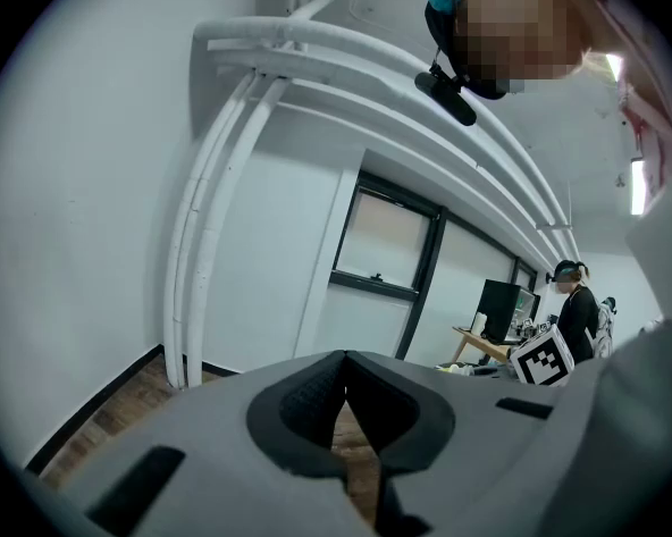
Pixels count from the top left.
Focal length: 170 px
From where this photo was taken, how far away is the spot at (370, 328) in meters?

roughly 1.48 meters

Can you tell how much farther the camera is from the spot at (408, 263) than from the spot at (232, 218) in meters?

roughly 0.58 meters

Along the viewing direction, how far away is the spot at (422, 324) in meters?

roughly 1.56 meters

